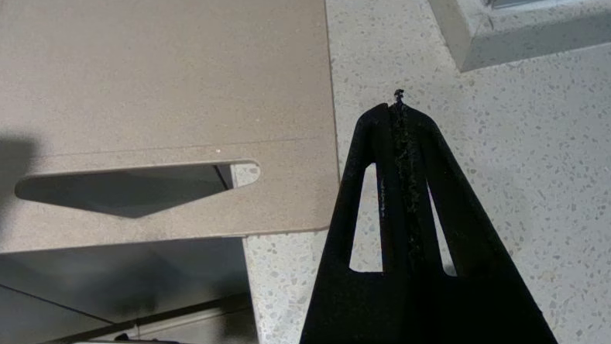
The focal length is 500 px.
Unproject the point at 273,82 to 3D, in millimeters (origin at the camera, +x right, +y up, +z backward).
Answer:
(-23, 65, -360)

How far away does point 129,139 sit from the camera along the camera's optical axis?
0.350 metres

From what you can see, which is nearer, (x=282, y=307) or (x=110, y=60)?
(x=282, y=307)

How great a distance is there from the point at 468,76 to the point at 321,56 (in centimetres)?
10.8

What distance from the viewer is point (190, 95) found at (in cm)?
36.0

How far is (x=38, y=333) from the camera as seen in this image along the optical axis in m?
0.912

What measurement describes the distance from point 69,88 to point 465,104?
11.16 inches

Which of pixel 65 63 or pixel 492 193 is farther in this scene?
pixel 65 63

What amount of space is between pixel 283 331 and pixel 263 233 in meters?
0.059

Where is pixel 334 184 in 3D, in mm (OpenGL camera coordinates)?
(18, -7, -322)

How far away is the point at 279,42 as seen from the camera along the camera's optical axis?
0.373m

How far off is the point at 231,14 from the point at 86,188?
16.4 cm

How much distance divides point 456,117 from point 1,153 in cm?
31.0

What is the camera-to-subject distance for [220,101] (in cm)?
35.6

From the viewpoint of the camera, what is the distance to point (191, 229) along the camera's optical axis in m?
0.313

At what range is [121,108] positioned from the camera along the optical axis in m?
0.360

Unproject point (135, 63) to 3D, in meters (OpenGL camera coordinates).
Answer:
(-0.125, 0.080, -0.374)

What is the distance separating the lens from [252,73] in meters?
0.364

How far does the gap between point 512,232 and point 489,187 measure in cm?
3.2

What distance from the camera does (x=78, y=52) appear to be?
38.3 centimetres
